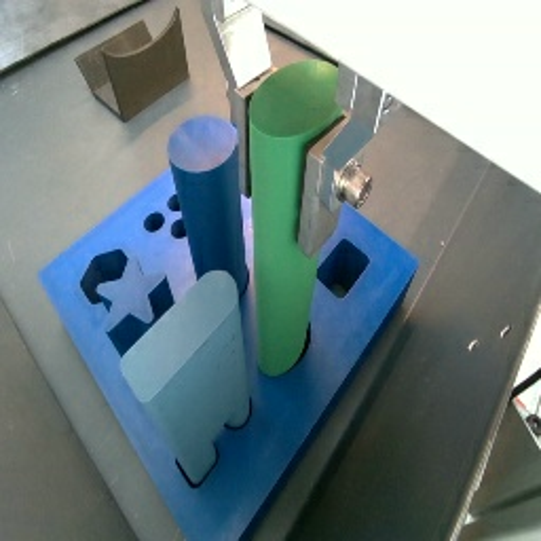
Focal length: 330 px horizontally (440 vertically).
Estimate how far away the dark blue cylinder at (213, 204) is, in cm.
20.3
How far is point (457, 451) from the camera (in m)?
0.13
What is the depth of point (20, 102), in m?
0.49
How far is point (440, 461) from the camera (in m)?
0.14
